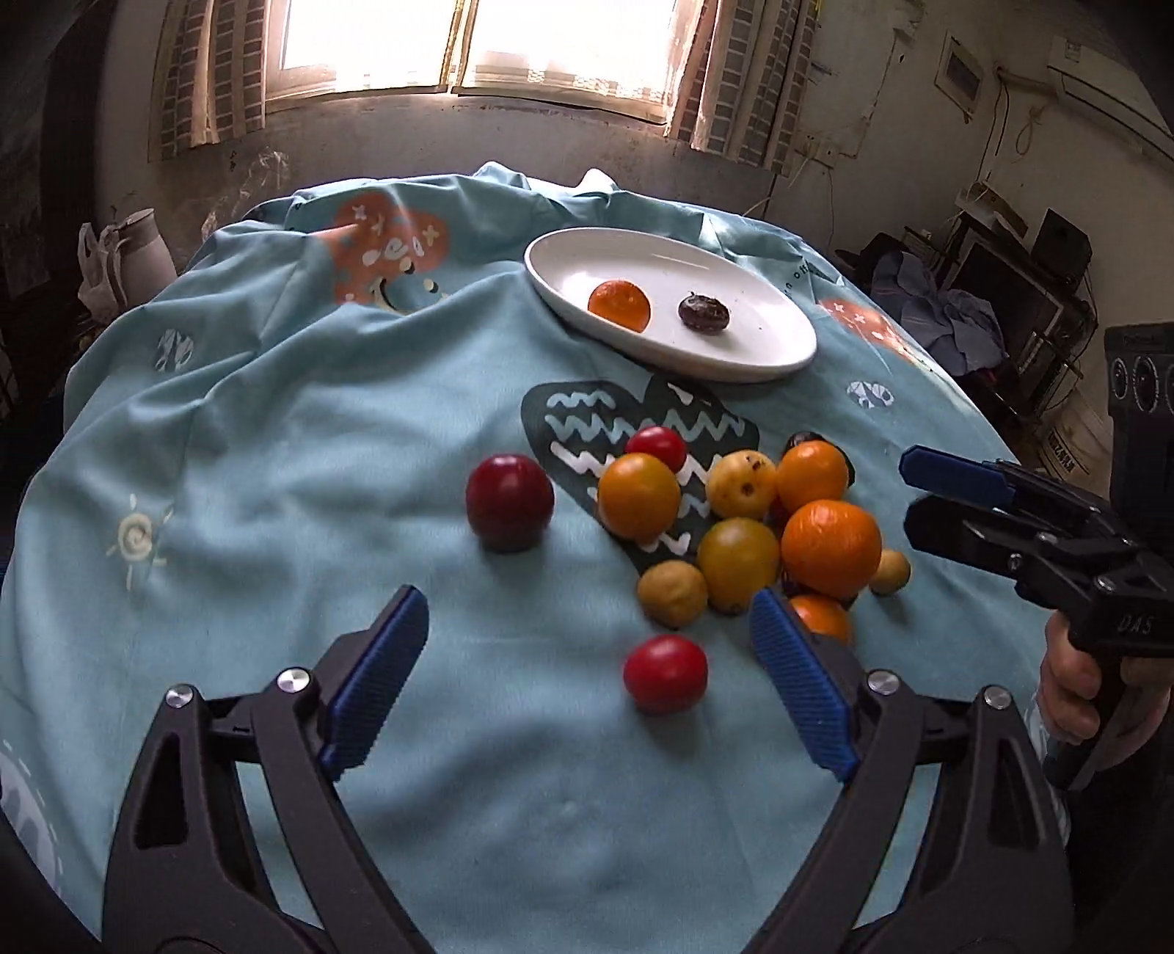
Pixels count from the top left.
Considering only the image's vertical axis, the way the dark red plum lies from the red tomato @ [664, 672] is up.
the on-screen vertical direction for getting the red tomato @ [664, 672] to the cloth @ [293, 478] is up
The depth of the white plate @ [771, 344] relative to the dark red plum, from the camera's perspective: farther.
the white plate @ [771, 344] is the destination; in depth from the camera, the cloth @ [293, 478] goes farther
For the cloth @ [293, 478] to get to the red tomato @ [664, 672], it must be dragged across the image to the right.
